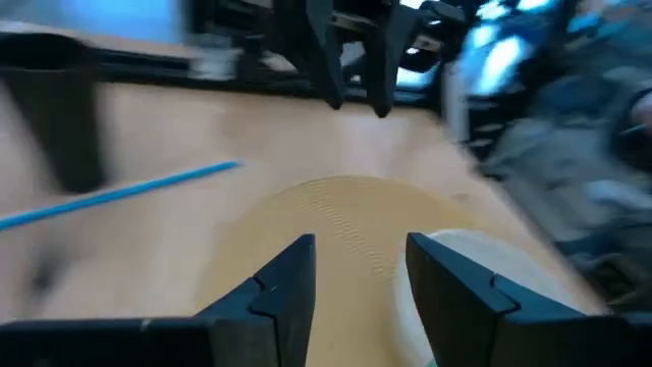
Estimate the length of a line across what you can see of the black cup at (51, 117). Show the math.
Physical size ≈ 12.8 cm
Opposite edges: (45, 34), (57, 180)
Size in the image = √((57 − 45)² + (180 − 34)²) = 146 px
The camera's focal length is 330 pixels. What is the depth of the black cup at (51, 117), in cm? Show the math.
Depth = focal length × physical size / size in the image = 330 × 12.8 / 146 = 28.9 cm
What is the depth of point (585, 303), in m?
0.37
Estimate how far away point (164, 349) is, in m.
0.04
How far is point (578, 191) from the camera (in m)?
2.01
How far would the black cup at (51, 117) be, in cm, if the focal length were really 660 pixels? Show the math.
Depth = focal length × physical size / size in the image = 660 × 12.8 / 146 = 57.9 cm
